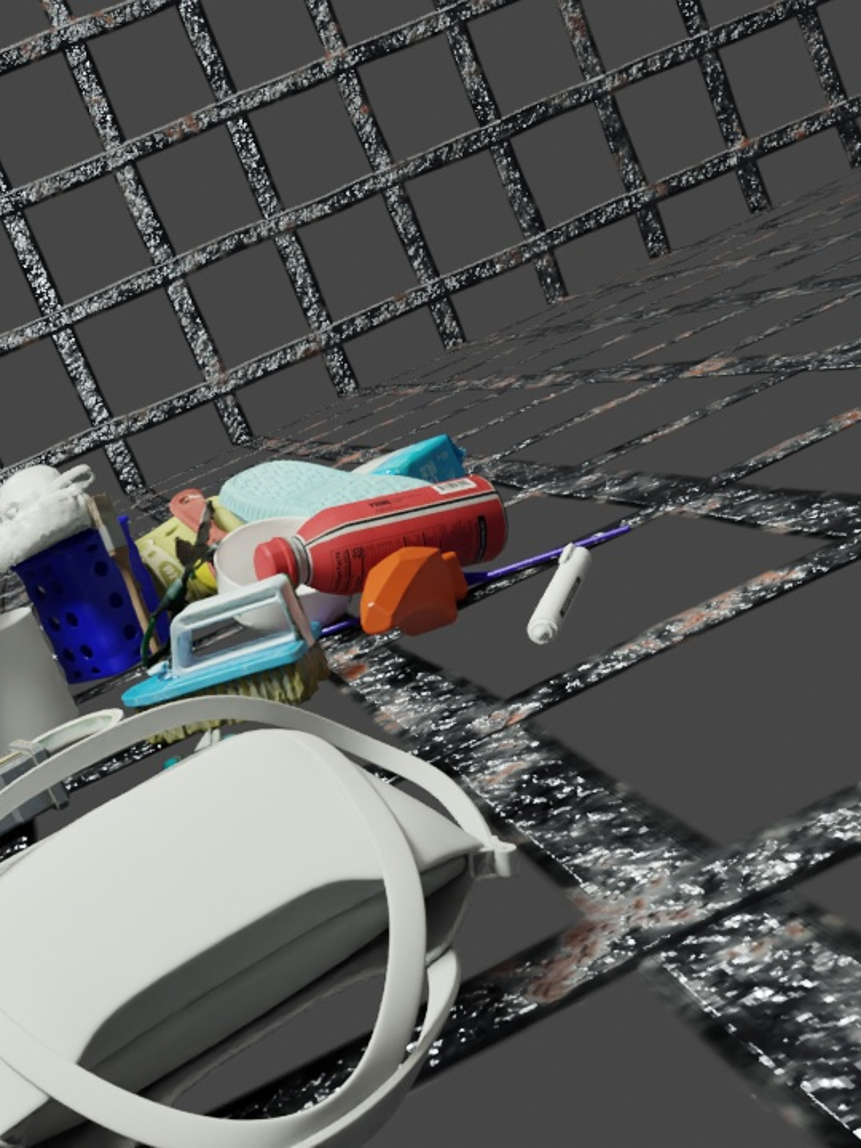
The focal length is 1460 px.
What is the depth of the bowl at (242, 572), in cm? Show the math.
Edge pixels: (215, 549), (348, 609)
True span ≈ 10.6 cm
Span in pixels = √((348 − 215)² + (609 − 549)²) = 146 px
Distance from the camera = focal length × true span / span in pixels = 1460 × 10.6 / 146 = 106.0 cm
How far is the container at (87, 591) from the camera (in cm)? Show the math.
Edge pixels: (67, 538), (131, 669)
True span ≈ 12.4 cm
Span in pixels = √((131 − 67)² + (669 − 538)²) = 146 px
Distance from the camera = focal length × true span / span in pixels = 1460 × 12.4 / 146 = 124.0 cm
